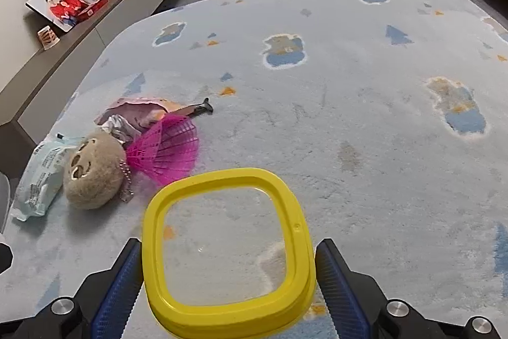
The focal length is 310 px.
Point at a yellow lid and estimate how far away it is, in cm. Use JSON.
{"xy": [257, 318], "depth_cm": 9.4}
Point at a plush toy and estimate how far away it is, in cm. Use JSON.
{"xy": [95, 172], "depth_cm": 24.3}
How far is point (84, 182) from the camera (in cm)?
23.9
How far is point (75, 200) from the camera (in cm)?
24.2
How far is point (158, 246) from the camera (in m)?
0.115
